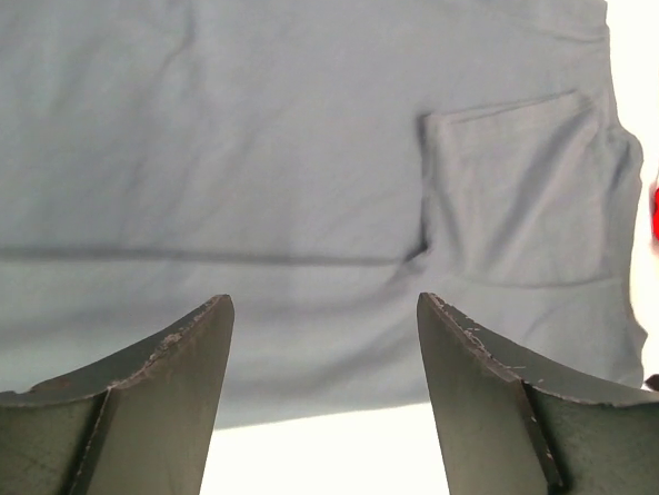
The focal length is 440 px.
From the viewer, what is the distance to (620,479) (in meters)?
0.053

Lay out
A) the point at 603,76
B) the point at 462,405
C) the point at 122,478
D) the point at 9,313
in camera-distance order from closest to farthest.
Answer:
the point at 122,478 → the point at 462,405 → the point at 9,313 → the point at 603,76

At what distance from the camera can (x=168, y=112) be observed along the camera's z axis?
10.45 inches

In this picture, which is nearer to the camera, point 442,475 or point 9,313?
point 9,313

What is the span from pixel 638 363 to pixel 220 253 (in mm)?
407

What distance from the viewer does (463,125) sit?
0.355 metres

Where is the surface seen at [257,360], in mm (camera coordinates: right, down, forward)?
(-46, 70, 269)

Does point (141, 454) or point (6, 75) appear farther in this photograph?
point (6, 75)

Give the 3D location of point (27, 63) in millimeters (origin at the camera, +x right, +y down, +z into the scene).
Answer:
(-168, -102, 237)

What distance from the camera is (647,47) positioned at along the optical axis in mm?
466

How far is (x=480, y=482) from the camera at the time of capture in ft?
0.298

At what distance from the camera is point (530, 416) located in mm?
68

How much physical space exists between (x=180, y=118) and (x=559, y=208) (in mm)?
327

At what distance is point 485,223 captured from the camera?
35.5 cm

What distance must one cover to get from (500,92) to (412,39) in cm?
9.3

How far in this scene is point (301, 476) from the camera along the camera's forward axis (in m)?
0.274

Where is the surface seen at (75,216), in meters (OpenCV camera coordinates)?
(-0.145, -0.018, 0.242)

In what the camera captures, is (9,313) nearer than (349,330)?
Yes

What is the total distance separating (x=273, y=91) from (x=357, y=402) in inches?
8.58

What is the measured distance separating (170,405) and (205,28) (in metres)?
0.259

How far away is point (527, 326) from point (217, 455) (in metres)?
0.262

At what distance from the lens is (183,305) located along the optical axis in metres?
0.261

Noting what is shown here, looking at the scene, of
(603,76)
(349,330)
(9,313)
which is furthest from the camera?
(603,76)
